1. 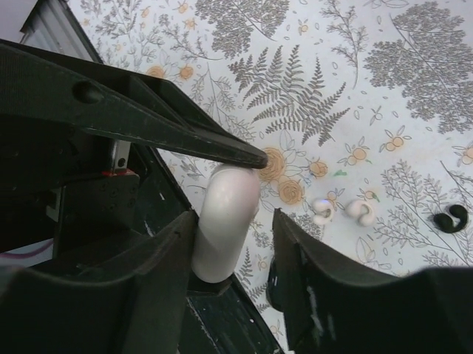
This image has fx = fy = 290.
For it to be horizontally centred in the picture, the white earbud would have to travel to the left.
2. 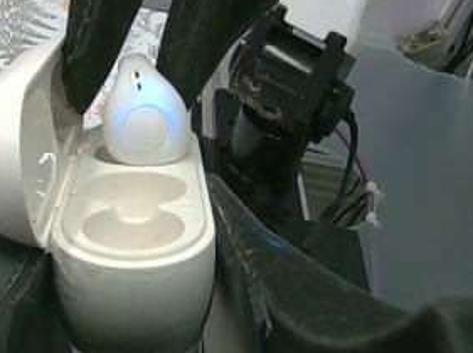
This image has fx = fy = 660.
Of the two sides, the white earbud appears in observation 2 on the left.
